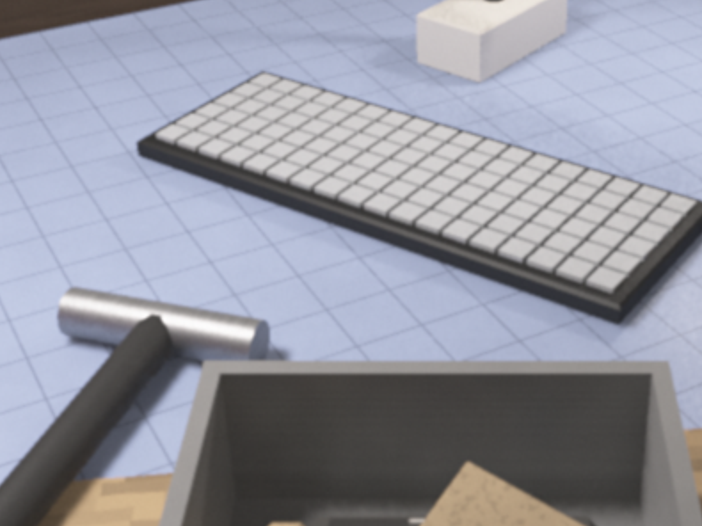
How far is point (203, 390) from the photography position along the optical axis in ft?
1.83

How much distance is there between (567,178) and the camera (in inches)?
31.92

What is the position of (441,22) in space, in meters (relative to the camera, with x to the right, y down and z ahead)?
(0.067, -0.178, 0.963)

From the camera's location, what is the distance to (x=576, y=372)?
0.55 meters

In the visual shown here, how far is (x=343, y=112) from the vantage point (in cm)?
89.7

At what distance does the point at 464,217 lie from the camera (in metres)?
0.78

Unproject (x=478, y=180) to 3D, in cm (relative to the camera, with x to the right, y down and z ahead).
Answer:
(8.0, -5.1, 81.2)

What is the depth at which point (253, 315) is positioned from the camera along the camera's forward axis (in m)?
0.73

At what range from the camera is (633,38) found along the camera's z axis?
102.4 centimetres

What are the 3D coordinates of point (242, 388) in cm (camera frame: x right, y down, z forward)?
(-4.6, 5.3, 57.0)

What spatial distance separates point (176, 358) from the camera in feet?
2.31

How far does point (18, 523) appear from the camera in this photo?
57.9 cm
